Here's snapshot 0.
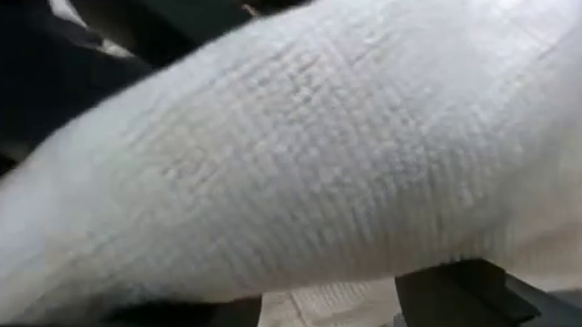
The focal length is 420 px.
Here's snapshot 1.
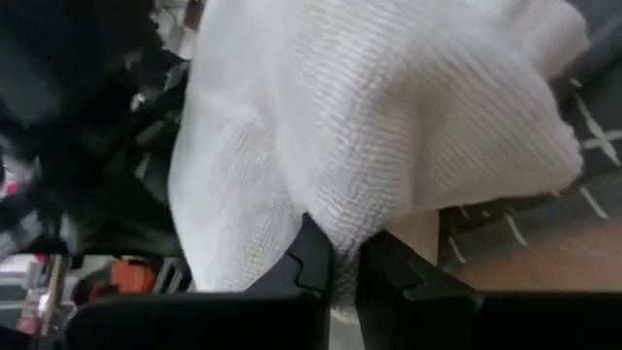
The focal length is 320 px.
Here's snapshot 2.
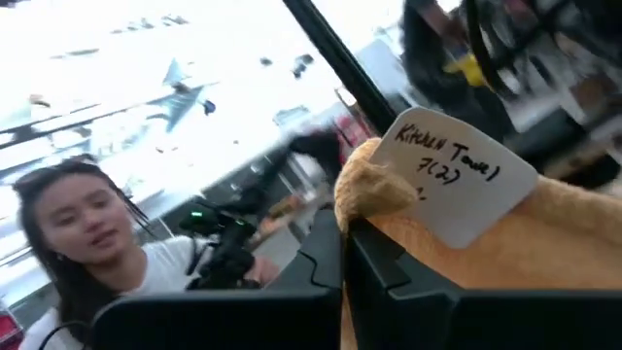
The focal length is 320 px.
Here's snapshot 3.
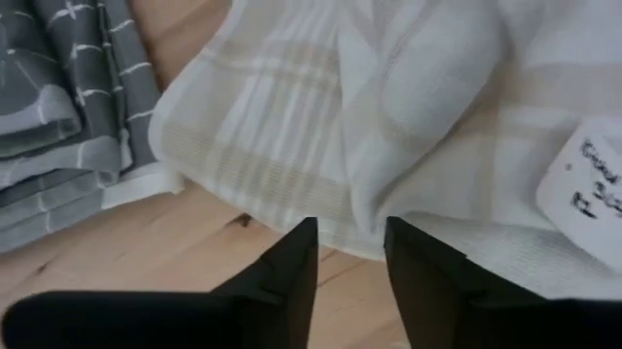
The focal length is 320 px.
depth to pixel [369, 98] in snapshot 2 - 54.5 cm.
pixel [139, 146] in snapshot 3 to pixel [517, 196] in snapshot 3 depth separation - 4.2 cm.
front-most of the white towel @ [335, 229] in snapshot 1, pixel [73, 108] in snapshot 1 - The white towel @ [335, 229] in snapshot 1.
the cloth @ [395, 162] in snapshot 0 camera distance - 6.6 cm.
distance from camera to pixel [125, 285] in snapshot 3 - 18.1 cm.
